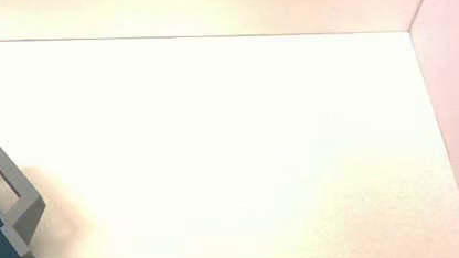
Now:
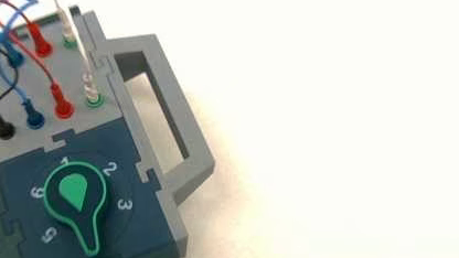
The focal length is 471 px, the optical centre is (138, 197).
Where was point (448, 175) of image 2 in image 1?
[235, 165]
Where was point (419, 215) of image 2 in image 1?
[223, 198]
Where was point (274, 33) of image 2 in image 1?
[86, 108]
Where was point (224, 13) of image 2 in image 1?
[47, 105]
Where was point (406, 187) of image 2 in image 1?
[208, 183]
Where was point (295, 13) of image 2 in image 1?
[98, 91]
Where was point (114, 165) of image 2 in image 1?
out of view
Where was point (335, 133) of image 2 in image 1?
[148, 162]
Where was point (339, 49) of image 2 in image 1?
[136, 105]
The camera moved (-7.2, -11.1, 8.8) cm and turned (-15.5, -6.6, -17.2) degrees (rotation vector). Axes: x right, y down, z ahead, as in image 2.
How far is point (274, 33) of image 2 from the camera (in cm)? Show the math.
Same point in image 1: (86, 108)
Lens distortion: small
Corrected for the turn = (86, 108) rotated by (15.5, 6.6, 17.2) degrees = (189, -37)
Shift in x = 189 - 274 = -85 px
Pixels from centre = 189 - 138 = 51 px
Depth = (focal length · move right - pixels from centre · move ahead) / shift = (471 · (-7.2) - 51 · 8.8) / (-85) = (-3391.2 - 448.8) / (-85) = -3840 / (-85) = 45.2 cm
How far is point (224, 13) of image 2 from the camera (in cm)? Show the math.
Same point in image 1: (47, 105)
Lens distortion: small
Corrected for the turn = (47, 105) rotated by (15.5, 6.6, 17.2) degrees = (150, -52)
Shift in x = 150 - 224 = -74 px
Pixels from centre = 150 - 138 = 12 px
Depth = (focal length · move right - pixels from centre · move ahead) / shift = (471 · (-7.2) - 12 · 8.8) / (-74) = (-3391.2 - 105.6) / (-74) = -3496.8 / (-74) = 47.3 cm
